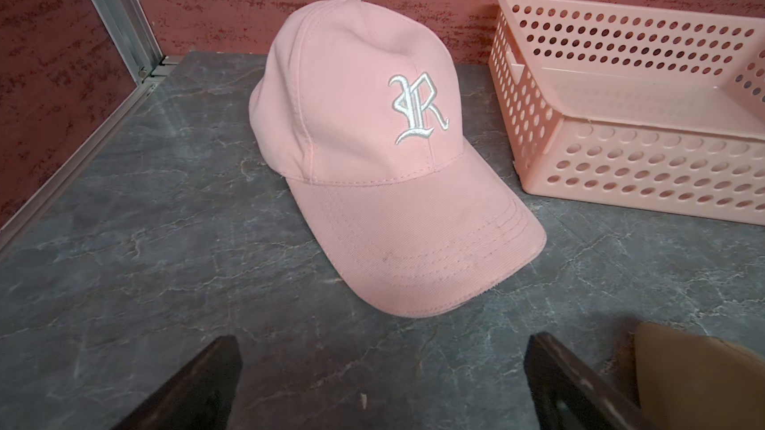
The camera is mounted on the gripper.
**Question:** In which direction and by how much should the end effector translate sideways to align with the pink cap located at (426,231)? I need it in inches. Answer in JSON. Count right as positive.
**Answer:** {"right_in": 1.1}

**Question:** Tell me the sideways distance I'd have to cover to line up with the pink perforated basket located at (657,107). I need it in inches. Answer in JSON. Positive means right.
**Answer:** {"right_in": 12.9}

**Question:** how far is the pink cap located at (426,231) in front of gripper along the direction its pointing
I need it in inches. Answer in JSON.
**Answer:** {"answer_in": 3.6}

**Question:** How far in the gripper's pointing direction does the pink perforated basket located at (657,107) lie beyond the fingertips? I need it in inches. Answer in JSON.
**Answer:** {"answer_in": 11.5}

